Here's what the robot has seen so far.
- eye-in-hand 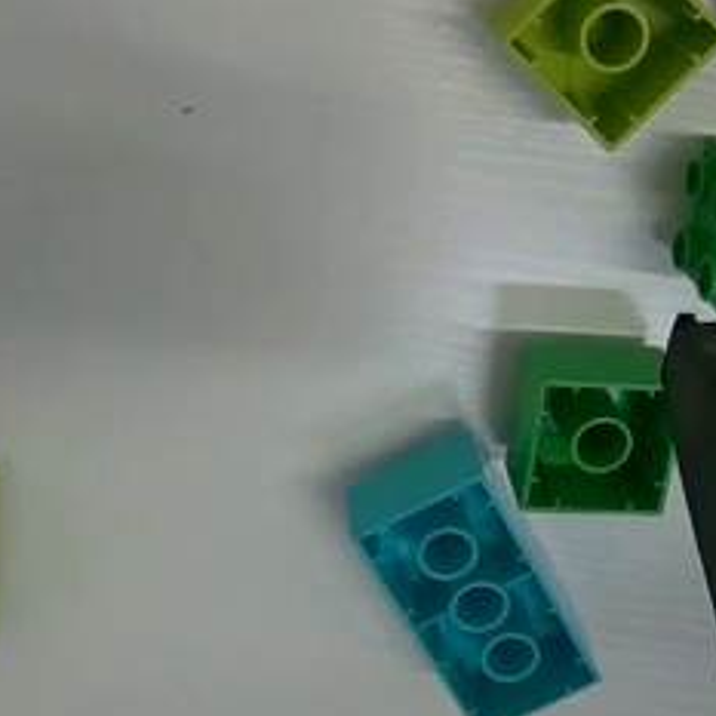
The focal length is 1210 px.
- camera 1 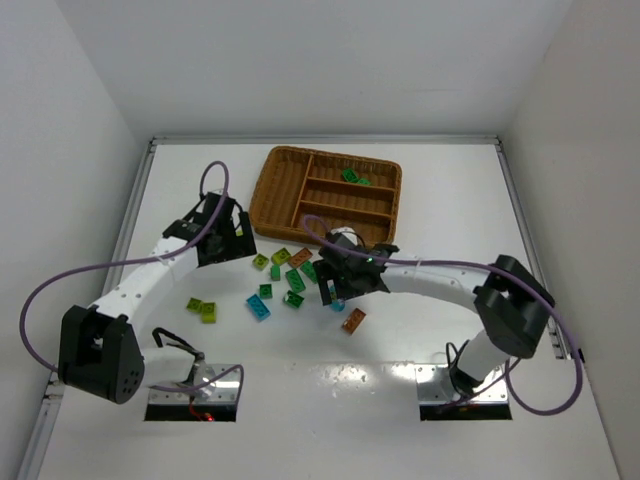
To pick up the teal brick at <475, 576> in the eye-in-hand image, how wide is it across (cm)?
Around 3.1 centimetres.

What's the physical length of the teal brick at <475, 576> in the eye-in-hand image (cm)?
Around 6.8 centimetres.

